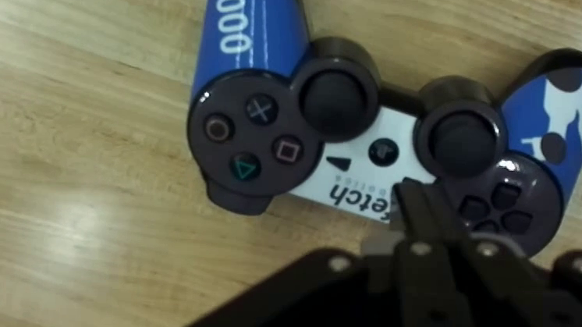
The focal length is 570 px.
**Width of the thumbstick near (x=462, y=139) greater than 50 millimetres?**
nope

